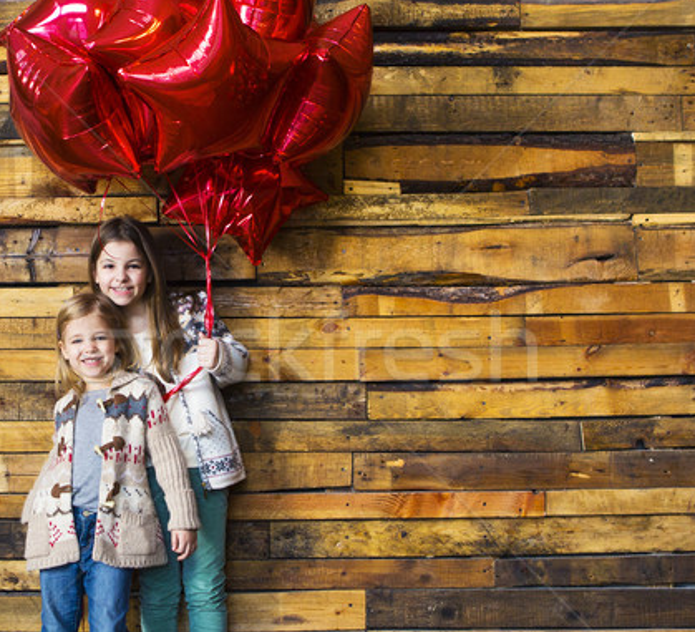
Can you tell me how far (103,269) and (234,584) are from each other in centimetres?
102

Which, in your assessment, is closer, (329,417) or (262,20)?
(262,20)

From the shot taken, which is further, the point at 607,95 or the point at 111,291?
the point at 607,95

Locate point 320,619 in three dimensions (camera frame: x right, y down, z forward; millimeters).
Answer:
(-81, 920, 2504)

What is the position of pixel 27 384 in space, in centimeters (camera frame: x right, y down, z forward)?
(-99, 21, 253)

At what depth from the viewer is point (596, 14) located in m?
2.72

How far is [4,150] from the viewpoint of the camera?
260cm

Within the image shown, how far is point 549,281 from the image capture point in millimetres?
2645

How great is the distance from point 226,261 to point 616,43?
1.41 metres

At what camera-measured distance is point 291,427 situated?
2552mm

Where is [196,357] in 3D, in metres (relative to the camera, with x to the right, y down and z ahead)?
(-0.43, 0.12, 2.34)

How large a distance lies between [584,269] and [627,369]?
0.34 m

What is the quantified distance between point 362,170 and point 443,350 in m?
0.62

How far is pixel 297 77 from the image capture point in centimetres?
208

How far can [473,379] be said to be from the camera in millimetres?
2606

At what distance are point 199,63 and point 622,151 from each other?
4.96 ft

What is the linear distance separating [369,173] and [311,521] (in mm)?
1090

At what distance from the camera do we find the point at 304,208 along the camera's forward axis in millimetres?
2605

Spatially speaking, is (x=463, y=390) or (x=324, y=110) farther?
(x=463, y=390)

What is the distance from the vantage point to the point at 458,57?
269cm

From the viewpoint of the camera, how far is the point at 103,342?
2.23 metres
